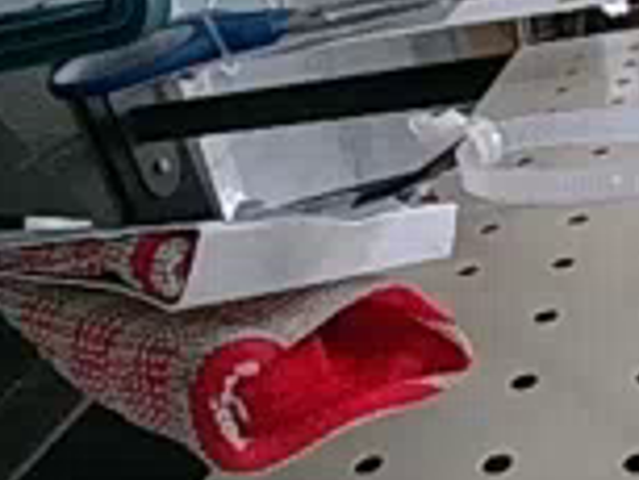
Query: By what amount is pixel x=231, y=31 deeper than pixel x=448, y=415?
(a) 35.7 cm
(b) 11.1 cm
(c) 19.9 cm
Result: b
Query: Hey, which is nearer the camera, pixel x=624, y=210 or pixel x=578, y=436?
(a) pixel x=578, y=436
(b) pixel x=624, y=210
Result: a
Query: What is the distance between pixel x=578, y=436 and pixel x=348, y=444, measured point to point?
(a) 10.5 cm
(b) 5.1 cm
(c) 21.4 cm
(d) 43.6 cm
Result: b
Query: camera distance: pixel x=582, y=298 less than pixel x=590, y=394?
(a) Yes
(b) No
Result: b
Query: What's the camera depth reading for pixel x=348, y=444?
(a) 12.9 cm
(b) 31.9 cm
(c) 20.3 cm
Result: c
